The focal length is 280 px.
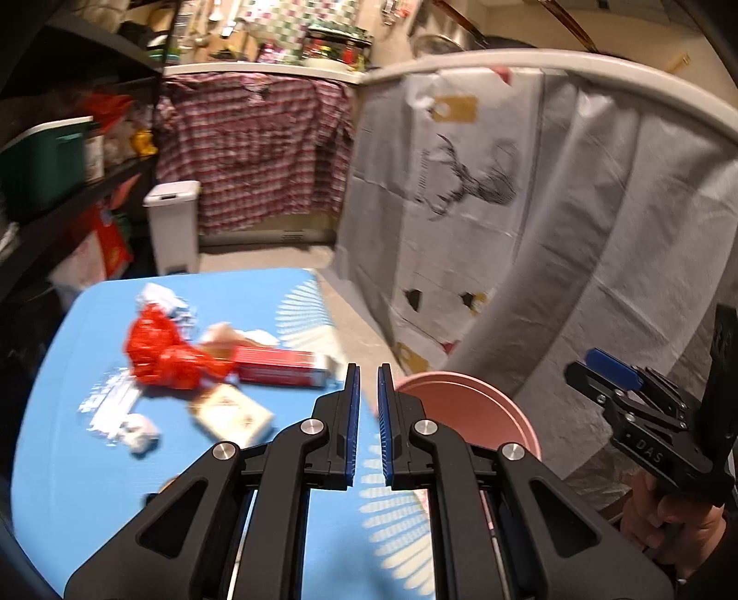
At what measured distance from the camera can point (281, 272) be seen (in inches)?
19.81

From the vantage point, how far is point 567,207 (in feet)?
1.031

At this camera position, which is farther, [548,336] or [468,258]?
[468,258]

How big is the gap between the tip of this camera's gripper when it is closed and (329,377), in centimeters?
19.1

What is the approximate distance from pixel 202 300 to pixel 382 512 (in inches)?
14.95

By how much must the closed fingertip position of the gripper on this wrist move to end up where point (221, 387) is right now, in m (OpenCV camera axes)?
(-0.148, 0.052, 0.116)

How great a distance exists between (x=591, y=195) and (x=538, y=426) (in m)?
0.372

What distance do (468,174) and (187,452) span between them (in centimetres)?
59.0

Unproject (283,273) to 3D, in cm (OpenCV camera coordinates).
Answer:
(-15.6, -5.1, 50.2)

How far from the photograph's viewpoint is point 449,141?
0.479 metres

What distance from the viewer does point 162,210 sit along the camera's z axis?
0.722 metres

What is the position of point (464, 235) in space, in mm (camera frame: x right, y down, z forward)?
(185, -128, 524)

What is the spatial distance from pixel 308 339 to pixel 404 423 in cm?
30.2

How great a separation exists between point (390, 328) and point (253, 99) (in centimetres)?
98.6

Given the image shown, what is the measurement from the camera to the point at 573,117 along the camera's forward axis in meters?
0.279

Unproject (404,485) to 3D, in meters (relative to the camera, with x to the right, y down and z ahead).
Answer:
(0.010, 0.051, 0.066)

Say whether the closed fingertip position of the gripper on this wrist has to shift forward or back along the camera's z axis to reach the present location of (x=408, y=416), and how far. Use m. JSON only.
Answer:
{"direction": "back", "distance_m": 0.043}

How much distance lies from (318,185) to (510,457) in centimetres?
123.9

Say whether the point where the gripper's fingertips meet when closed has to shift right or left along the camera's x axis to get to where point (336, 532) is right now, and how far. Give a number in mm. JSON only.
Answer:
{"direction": "left", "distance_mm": 27}

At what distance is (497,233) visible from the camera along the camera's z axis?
0.465 metres

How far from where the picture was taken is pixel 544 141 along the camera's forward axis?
1.118ft

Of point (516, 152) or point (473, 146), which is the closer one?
point (516, 152)

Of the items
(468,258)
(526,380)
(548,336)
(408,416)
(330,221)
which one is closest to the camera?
(408,416)

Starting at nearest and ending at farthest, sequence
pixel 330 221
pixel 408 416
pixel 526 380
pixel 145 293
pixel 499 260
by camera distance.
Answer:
pixel 408 416
pixel 145 293
pixel 526 380
pixel 499 260
pixel 330 221

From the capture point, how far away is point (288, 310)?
416 mm

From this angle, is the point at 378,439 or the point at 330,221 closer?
the point at 378,439

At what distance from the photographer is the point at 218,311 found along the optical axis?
1.238 feet
